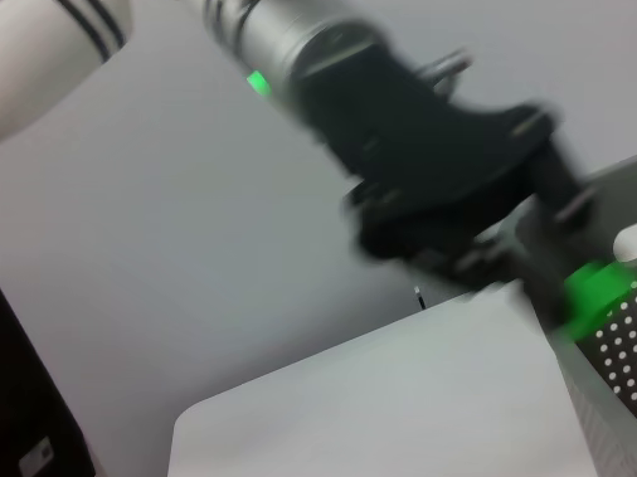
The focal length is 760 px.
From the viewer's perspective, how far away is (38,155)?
2.451 feet

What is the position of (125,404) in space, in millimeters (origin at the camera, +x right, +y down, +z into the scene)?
(-209, 180, 836)

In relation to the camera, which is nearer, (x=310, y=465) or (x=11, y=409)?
(x=310, y=465)

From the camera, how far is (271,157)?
0.775 metres

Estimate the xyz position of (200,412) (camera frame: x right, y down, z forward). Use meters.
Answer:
(-0.123, 0.181, 0.802)

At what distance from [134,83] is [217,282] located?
220 mm

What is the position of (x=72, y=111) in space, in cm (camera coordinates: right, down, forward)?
(-23.6, -12.2, 73.7)

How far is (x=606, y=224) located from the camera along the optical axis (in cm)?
45.8

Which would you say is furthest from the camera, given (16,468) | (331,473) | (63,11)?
(16,468)

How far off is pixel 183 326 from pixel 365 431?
257 millimetres

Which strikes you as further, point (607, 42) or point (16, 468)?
point (16, 468)

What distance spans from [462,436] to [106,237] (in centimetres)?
40.5

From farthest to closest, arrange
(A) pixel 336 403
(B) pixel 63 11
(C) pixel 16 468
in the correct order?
(C) pixel 16 468, (A) pixel 336 403, (B) pixel 63 11

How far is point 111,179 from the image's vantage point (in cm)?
76.1

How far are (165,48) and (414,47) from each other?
242 millimetres

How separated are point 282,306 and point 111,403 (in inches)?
8.34

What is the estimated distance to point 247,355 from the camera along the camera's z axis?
839mm

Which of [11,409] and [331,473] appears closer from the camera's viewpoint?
[331,473]

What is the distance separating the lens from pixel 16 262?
0.777 meters

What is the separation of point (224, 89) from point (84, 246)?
21.3cm

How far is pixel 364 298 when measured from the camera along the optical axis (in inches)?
33.17

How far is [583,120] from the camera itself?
79.5cm

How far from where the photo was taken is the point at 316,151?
0.777 meters
